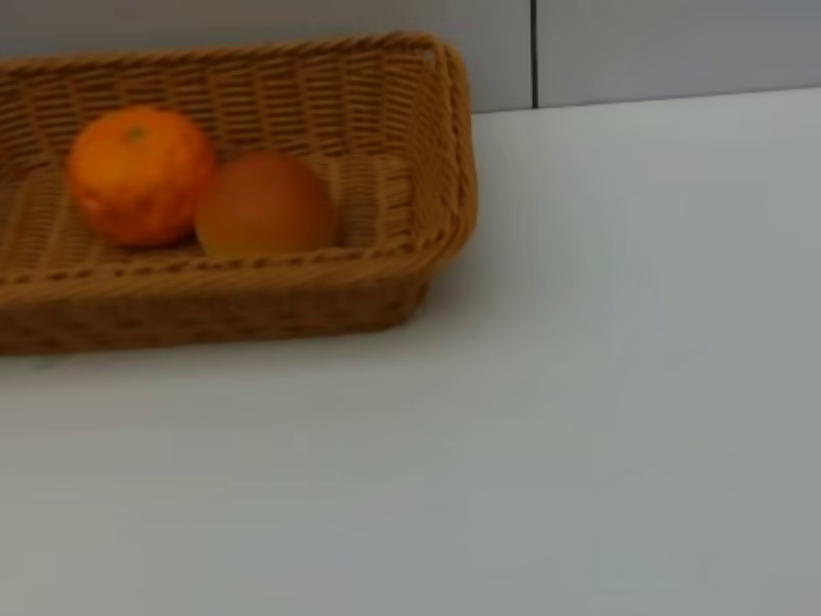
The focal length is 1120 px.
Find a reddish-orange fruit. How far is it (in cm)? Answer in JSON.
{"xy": [269, 205], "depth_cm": 52.9}
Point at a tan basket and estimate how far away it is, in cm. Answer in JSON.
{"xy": [157, 300], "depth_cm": 50.5}
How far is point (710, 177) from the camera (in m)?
0.622
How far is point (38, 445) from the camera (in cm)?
51.8
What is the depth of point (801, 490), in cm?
46.9
